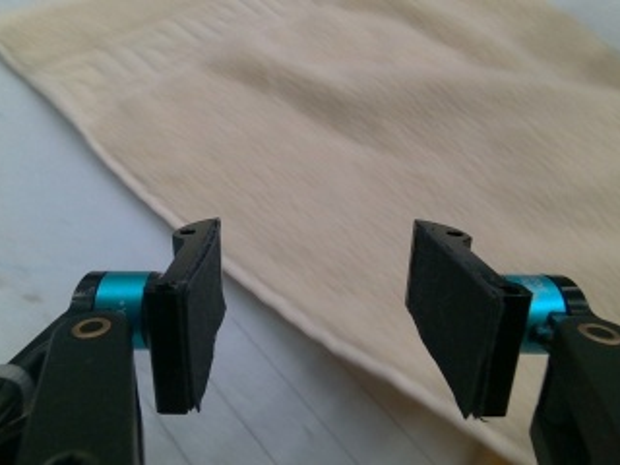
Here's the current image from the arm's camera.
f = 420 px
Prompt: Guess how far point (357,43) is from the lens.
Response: 10.7 inches

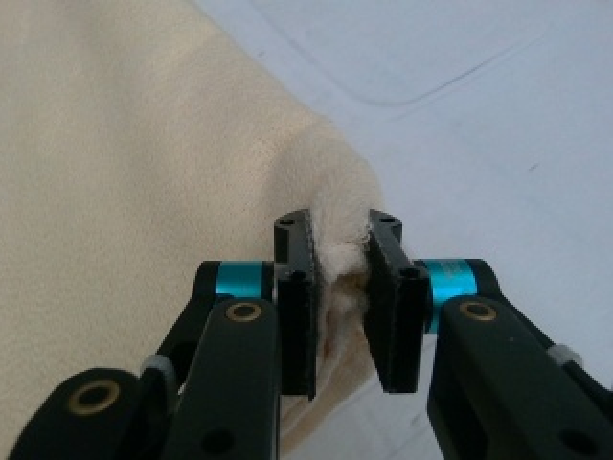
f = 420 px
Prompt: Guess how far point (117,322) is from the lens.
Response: 6.0 inches

